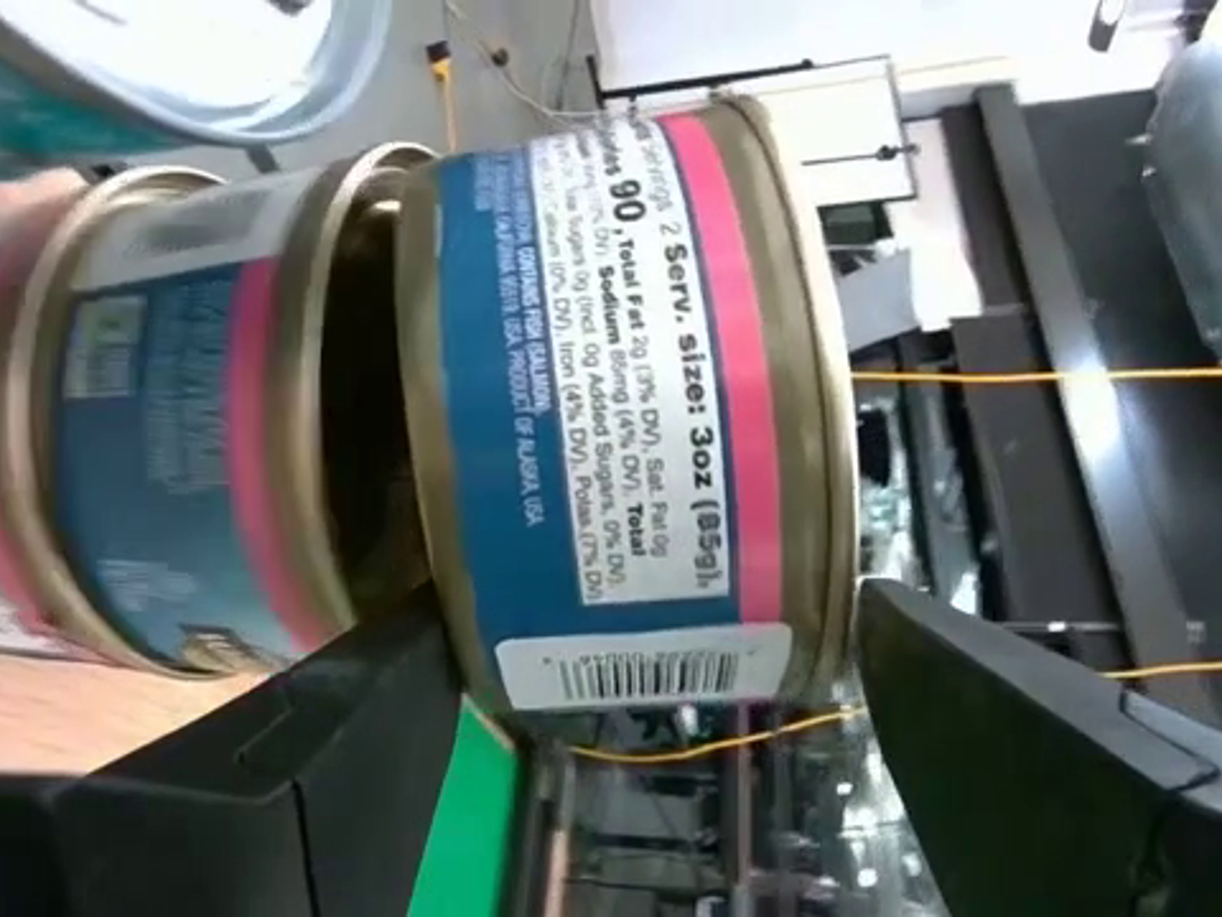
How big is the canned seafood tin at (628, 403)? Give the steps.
Actual size ~ 7.0 cm
Edge pixels: (595, 132), (666, 700)
Size in pixels = sqrt((666 - 595)**2 + (700 - 132)**2) = 572 px
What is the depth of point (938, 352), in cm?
366.4
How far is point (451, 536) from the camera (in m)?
0.092
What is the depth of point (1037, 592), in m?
3.195
